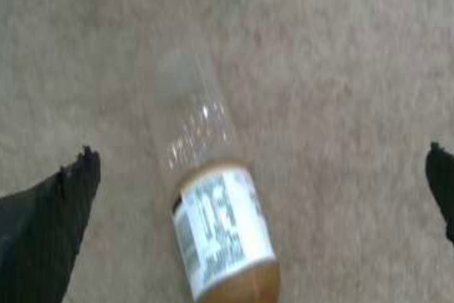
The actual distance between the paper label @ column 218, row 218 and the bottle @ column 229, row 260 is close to 19 mm.
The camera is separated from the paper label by 230 mm.
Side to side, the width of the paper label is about 51 mm.
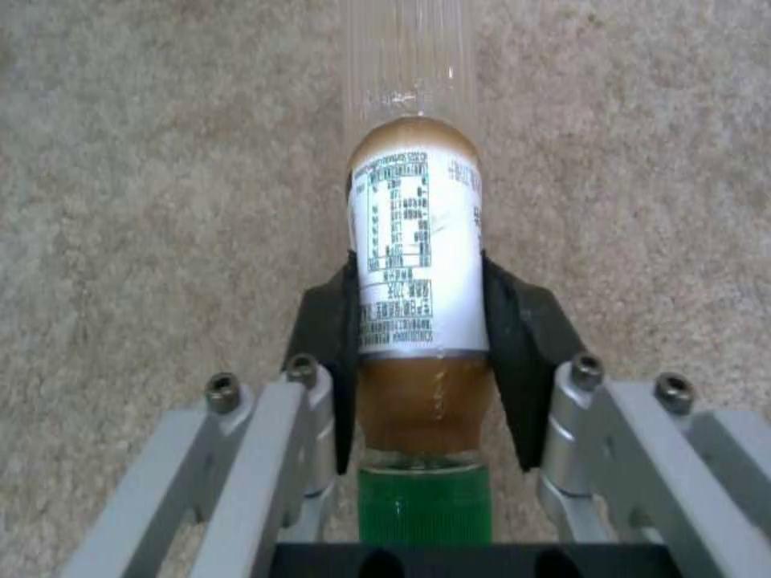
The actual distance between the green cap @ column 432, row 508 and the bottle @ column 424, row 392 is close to 22 mm.
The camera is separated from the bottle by 107 mm.
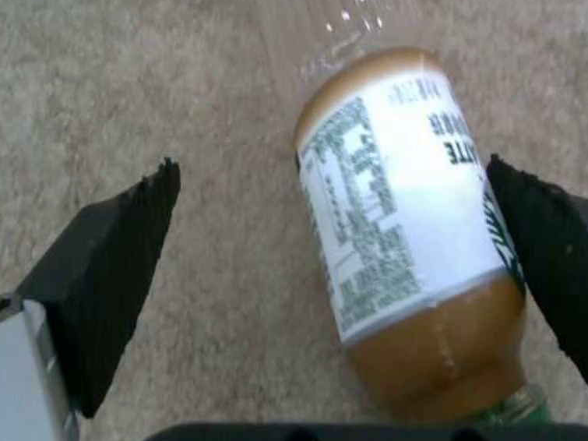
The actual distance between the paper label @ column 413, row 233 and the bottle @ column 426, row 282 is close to 10 mm.
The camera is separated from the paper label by 98 mm.
